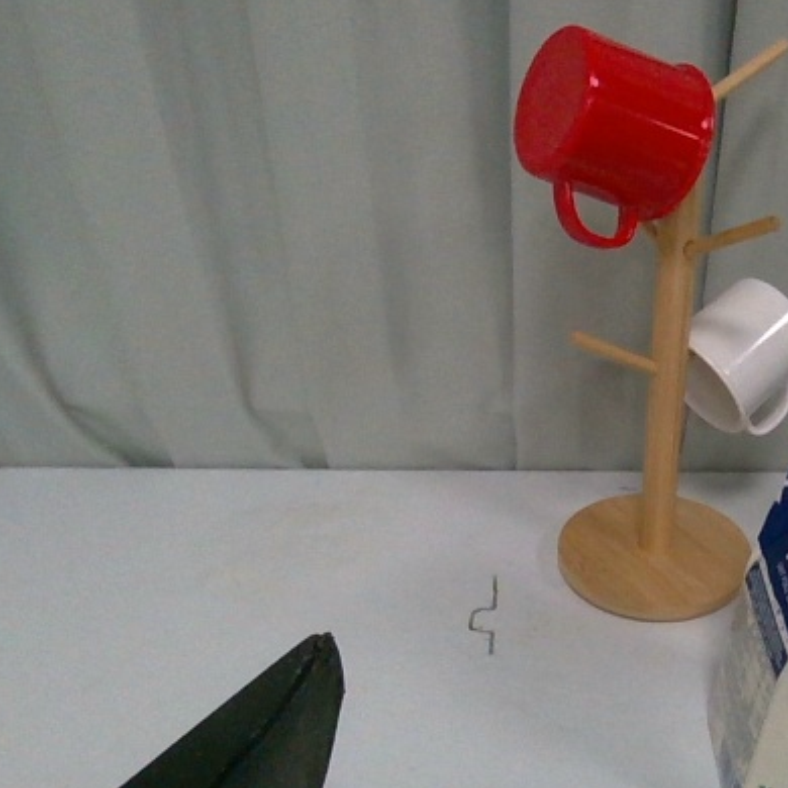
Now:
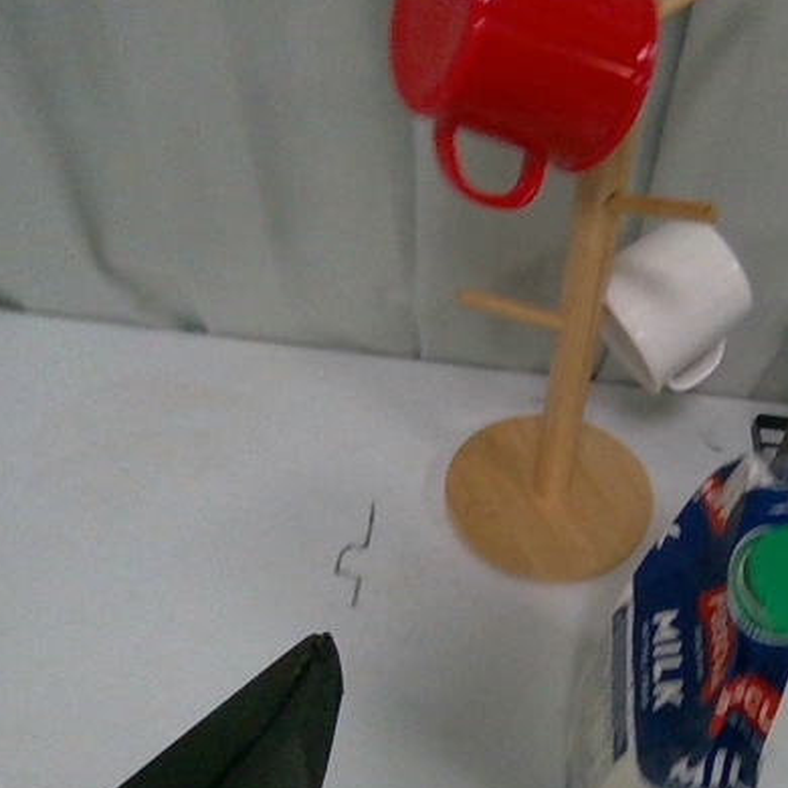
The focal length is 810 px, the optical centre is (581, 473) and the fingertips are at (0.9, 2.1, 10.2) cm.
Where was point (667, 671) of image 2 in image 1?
out of view
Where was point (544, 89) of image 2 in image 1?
[636, 146]
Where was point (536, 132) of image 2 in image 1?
[630, 185]
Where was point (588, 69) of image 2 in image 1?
[667, 133]
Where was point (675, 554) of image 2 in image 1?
out of view
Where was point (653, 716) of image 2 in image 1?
out of view
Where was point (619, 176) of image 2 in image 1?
[691, 229]
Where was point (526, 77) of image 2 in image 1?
[623, 138]
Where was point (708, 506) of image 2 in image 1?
out of view
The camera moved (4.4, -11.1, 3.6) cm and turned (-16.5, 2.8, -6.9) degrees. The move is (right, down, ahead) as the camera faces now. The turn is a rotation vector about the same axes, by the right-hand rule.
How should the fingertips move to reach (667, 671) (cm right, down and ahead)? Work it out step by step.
Match in image 1: out of view, so can't triangulate
Estimated depth ≈ 29.4 cm
Right of the camera = (x - centre x) · depth / focal length = (667 - 581) · 29.4 / 810 = 3.1 cm
Down from the camera = (y - centre y) · depth / focal length = (671 - 473) · 29.4 / 810 = 7.2 cm
From the fingertips = (right, down, depth) - fingertips = (3.1, 7.2, 29.4) - (0.9, 2.1, 10.2) = (2.2, 5.1, 19.2) cm
Between the fingers? no
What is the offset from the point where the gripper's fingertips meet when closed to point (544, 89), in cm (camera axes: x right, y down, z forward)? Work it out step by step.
Match in image 1: (636, 146)
Lens distortion: small
Corrected for the turn = (636, 146) rotated by (16.5, -2.8, 6.9) degrees = (664, -159)
Parallax in y = -159 - 89 = -248 px
Pixels from centre = -159 - 473 = -632 px
Depth = (focal length · move down - pixels from centre · move ahead) / parallax = (810 · (-11.1) - (-632) · 3.6) / (-248) = (-8991 - (-2275.2)) / (-248) = -6715.8 / (-248) = 27.1 cm
Right of the camera = (x - centre x) · depth / focal length = (544 - 581) · 27.1 / 810 = -1.2 cm
Down from the camera = (y - centre y) · depth / focal length = (89 - 473) · 27.1 / 810 = -12.8 cm
From the fingertips = (right, down, depth) - fingertips = (-1.2, -12.8, 27.1) - (0.9, 2.1, 10.2) = (-2.1, -14.9, 16.9) cm
Between the fingers? no
